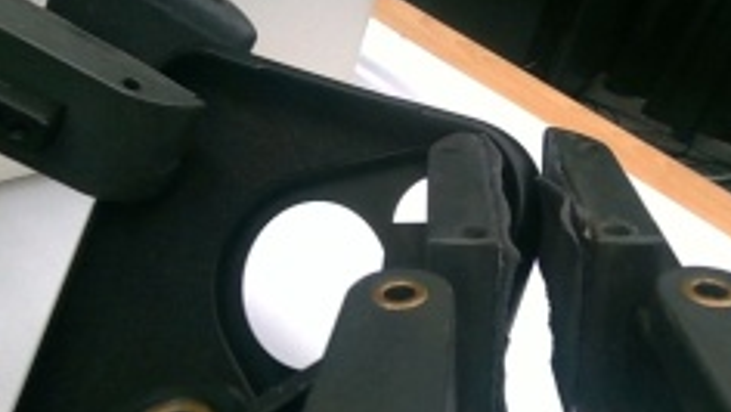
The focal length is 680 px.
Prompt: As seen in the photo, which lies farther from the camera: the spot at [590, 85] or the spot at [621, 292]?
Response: spot at [590, 85]

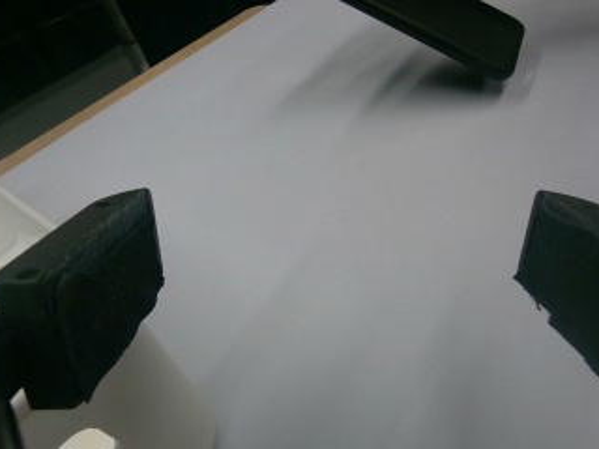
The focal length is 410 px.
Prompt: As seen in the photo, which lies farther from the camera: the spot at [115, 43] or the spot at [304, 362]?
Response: spot at [115, 43]

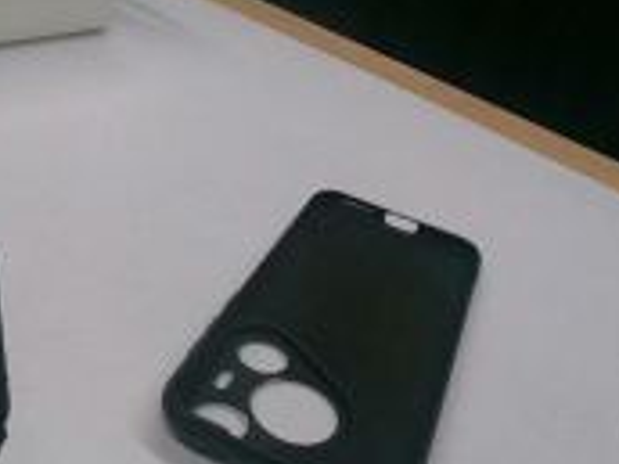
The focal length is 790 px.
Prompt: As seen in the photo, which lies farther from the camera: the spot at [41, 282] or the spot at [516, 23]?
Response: spot at [516, 23]

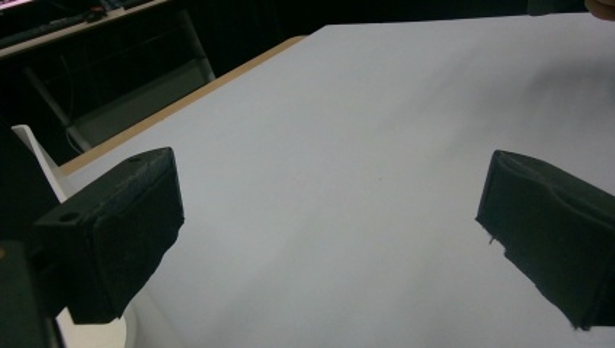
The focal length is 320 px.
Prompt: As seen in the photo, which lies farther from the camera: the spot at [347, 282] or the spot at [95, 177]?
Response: spot at [95, 177]

